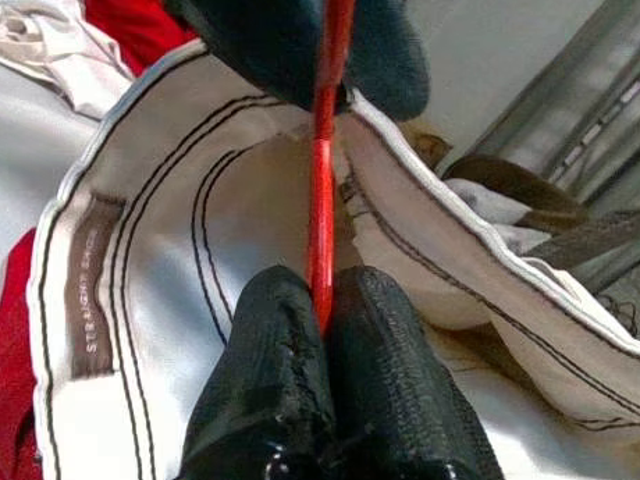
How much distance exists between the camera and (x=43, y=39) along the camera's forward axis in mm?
382

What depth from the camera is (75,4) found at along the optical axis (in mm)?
412

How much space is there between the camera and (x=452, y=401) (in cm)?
6.4

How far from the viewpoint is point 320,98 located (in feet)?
0.336

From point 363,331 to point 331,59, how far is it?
0.048 m

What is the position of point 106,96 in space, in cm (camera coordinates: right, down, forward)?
(-15.4, -10.3, 39.8)

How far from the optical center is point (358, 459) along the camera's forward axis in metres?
0.061

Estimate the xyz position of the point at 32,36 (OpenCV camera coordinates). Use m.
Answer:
(-0.203, -0.144, 0.386)

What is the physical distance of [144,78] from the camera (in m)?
0.146

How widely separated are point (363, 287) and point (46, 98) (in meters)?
0.368

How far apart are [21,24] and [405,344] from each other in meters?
0.427

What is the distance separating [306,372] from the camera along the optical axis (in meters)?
0.063

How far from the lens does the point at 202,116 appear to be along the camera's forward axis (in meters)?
0.152

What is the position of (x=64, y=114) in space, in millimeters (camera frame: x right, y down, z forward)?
(-175, -86, 374)

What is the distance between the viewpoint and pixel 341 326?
7.7 cm
